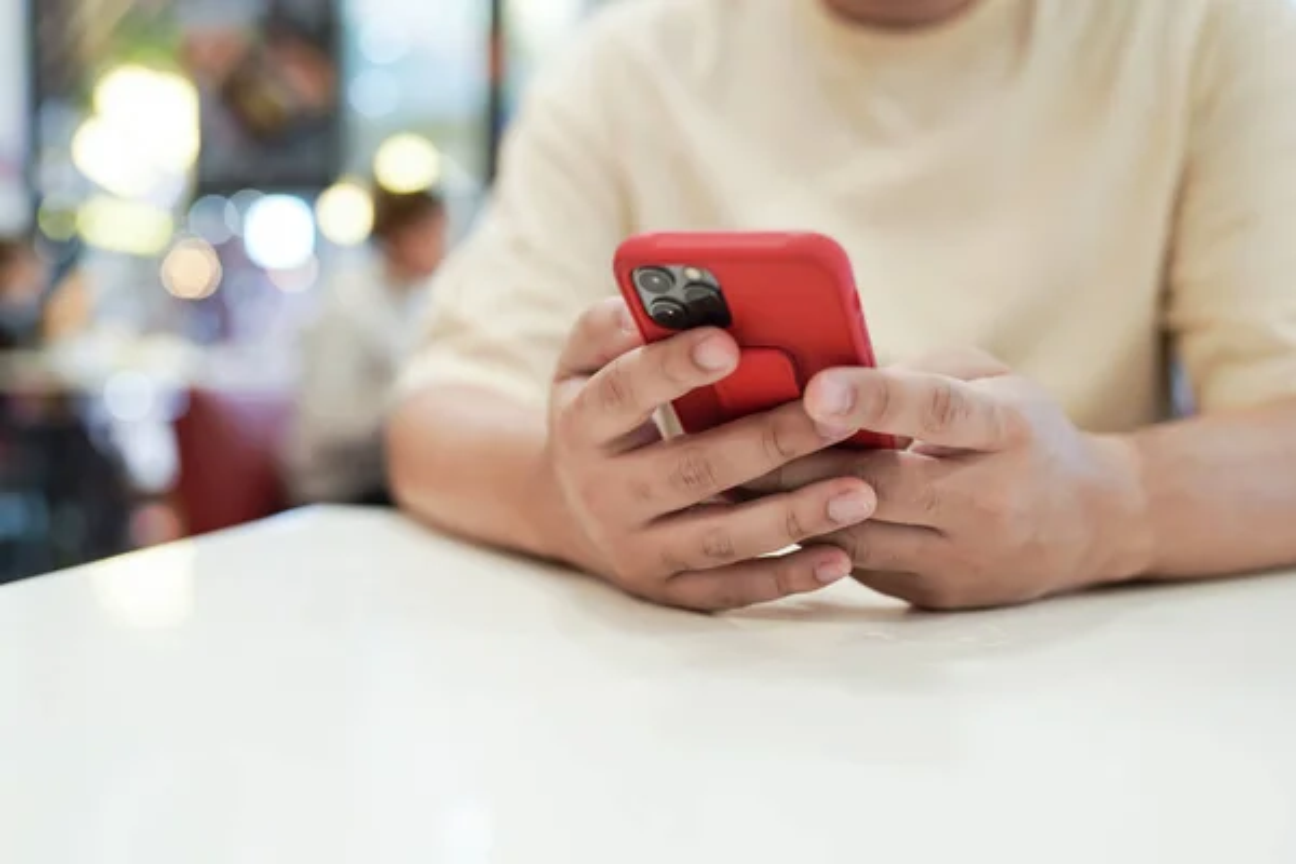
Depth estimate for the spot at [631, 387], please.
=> 27.4 inches.
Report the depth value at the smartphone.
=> 26.0 inches.
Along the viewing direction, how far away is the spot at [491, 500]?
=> 34.5 inches.
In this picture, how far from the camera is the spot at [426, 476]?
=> 36.9 inches.
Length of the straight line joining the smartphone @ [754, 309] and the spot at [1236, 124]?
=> 15.4 inches.
